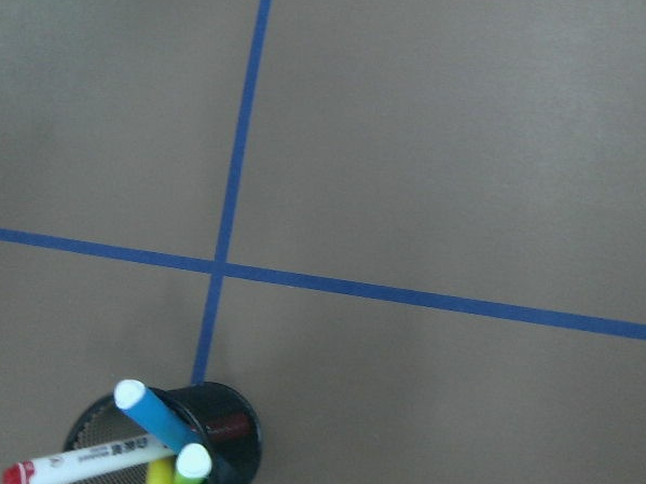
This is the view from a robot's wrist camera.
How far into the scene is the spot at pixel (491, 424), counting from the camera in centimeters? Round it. 32
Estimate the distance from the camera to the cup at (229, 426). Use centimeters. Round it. 30
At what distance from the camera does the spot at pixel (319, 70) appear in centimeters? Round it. 40
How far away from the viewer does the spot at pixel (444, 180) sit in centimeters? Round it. 36
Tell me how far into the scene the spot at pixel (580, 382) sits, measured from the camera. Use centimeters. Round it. 32
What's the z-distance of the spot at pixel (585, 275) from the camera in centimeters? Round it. 33
